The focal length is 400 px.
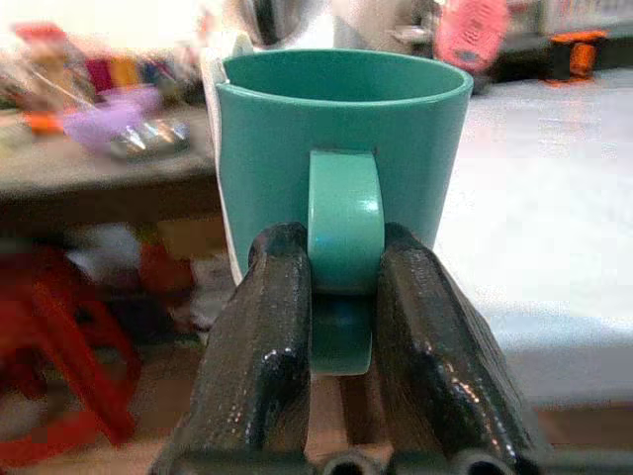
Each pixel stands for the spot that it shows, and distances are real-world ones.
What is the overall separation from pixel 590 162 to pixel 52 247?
3.624 ft

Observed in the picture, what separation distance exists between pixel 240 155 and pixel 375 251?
4.5 centimetres

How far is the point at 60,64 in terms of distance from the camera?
982 millimetres

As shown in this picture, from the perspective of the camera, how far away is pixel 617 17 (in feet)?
2.658

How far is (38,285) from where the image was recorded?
0.865 metres

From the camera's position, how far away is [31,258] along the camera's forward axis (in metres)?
0.960

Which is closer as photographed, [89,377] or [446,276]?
[446,276]

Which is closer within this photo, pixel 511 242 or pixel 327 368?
pixel 327 368

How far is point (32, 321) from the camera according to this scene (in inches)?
33.79

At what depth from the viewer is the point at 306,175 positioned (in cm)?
9.7

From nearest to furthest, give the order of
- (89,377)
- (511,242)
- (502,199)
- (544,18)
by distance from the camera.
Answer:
1. (511,242)
2. (502,199)
3. (544,18)
4. (89,377)

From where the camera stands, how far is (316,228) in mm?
78

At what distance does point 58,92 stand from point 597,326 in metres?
1.098

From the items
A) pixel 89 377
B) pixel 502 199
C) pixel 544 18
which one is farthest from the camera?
pixel 89 377

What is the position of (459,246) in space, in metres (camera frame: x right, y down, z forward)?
(0.100, 0.010, 0.277)

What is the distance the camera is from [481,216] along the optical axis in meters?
0.315

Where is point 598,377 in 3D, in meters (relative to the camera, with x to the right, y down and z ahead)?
(0.137, 0.070, 0.192)

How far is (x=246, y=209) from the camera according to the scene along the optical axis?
11.4 cm

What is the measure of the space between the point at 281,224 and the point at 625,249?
25.4 cm

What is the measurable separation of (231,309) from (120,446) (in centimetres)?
118.7

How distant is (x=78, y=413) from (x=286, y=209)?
108.4 cm

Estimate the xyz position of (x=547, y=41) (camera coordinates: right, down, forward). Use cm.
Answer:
(47.8, -39.2, 82.2)
